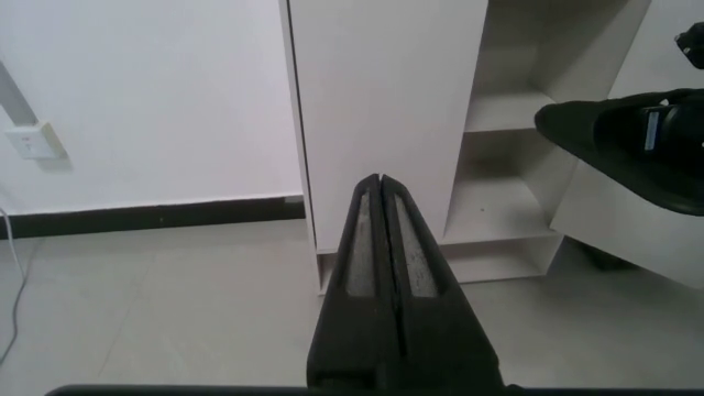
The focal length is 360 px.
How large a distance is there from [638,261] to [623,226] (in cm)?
6.7

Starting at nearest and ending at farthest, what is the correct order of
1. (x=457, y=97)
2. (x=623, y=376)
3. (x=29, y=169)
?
(x=457, y=97)
(x=623, y=376)
(x=29, y=169)

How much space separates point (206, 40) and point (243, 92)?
106mm

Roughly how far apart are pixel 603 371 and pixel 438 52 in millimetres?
595

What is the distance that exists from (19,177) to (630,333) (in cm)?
124.4

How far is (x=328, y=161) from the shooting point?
0.504 meters

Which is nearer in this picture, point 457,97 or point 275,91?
point 457,97

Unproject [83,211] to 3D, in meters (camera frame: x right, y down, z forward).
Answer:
(-0.587, 0.023, 0.786)

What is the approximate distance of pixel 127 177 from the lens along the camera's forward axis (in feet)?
2.487

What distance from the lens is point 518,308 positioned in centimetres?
69.0

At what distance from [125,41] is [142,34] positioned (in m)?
0.032

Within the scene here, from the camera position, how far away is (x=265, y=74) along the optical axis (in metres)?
0.661

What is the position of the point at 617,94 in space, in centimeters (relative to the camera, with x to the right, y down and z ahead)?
(36.1, -14.4, 47.2)

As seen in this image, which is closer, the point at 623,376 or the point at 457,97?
the point at 457,97

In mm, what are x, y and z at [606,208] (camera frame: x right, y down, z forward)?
(412, 11, 562)

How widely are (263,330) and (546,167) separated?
606 mm

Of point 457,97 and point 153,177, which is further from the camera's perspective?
point 153,177

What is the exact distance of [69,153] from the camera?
0.715 metres

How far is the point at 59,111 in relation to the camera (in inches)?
26.27

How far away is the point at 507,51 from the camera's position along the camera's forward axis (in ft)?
2.223

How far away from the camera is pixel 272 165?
77.2 centimetres

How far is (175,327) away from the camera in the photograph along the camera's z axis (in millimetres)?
658

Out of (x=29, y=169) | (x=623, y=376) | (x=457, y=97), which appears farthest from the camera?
(x=29, y=169)
